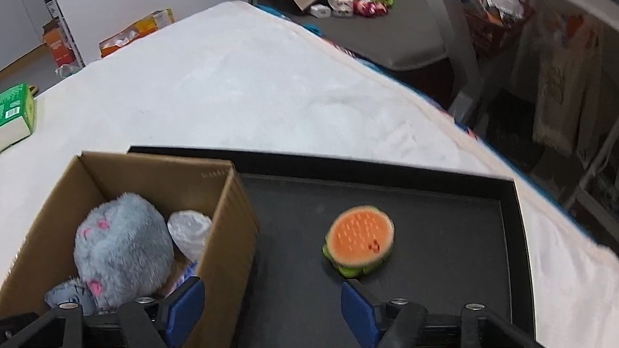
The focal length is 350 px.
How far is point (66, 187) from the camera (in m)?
0.261
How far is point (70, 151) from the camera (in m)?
0.468
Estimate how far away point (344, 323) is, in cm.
25.7
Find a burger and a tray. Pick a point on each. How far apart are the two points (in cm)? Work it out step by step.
Burger: at (359, 241), depth ~ 26.8 cm
Tray: at (514, 220), depth ~ 26.3 cm
Offset in the image plane ~ 15.5 cm
Depth offset = 26.8 - 26.3 = 0.5 cm
Total distance = sqrt(offset in the image plane**2 + depth offset**2) = sqrt(15.5**2 + 0.5**2) = 15.5 cm
